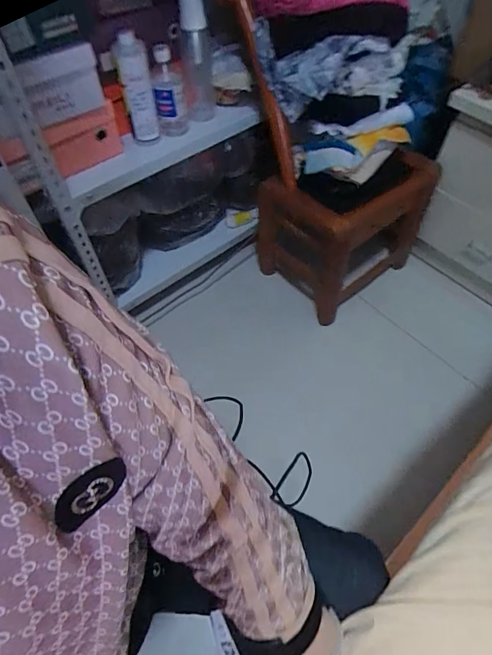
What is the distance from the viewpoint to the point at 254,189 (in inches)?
43.43

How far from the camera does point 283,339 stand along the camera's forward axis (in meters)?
1.206

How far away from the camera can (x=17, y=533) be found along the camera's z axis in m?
0.163

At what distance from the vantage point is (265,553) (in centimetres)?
30.1

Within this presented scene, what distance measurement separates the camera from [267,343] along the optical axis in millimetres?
1222

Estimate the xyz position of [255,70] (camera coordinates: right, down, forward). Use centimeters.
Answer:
(2.0, -52.2, 81.3)

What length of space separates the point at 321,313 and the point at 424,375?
322 mm

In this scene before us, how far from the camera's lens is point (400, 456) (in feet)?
3.563

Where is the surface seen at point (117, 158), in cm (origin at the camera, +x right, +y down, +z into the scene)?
(-27.3, -36.1, 85.5)

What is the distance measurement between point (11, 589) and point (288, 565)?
21.5cm

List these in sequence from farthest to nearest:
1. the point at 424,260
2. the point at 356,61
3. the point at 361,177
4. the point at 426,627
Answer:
the point at 424,260 > the point at 361,177 > the point at 356,61 > the point at 426,627

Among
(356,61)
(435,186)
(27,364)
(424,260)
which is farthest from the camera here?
(424,260)

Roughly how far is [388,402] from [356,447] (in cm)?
15.6

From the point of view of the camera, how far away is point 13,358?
0.150 meters

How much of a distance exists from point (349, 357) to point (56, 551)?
104.3 centimetres

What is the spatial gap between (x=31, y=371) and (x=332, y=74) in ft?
2.746

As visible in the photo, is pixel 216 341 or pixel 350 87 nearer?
pixel 350 87

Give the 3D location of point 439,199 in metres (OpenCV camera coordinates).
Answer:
(0.521, -0.345, 1.079)

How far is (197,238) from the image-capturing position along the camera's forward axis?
1164mm

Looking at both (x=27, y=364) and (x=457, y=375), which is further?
(x=457, y=375)

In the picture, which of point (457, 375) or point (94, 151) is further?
point (457, 375)

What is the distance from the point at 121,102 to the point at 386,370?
913 millimetres

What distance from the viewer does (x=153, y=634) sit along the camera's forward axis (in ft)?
2.473
